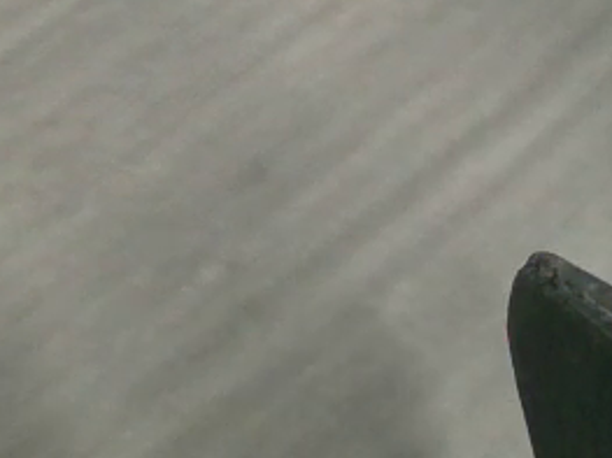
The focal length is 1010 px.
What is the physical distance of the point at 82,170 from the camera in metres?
0.209

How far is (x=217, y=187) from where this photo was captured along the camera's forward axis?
20.9cm

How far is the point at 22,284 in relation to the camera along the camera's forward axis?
7.86 inches

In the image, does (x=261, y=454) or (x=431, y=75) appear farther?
(x=431, y=75)

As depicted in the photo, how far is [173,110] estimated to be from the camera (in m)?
0.215

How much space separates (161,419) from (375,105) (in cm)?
7.9

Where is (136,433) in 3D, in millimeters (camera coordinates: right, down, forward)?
(-32, 38, 191)

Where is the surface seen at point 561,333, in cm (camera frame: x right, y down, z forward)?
(3.2, 1.3, 13.0)

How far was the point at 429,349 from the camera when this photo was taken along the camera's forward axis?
0.654 ft

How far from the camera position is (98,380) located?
0.194 metres

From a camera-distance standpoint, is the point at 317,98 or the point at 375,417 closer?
the point at 375,417

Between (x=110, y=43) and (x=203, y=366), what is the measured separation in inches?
2.97

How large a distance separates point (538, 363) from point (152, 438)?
3.21 inches

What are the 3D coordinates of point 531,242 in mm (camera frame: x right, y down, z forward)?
(45, 2, 208)

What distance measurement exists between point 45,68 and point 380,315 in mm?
90

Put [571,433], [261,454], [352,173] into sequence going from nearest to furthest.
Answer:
[571,433] → [261,454] → [352,173]

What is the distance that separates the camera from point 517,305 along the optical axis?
149mm

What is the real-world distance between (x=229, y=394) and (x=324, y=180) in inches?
1.90

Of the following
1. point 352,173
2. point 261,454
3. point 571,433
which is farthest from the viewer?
point 352,173

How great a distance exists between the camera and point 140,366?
196 millimetres

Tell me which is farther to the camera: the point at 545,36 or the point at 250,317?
the point at 545,36

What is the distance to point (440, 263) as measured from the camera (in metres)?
0.205

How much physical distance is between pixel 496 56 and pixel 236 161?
0.204ft
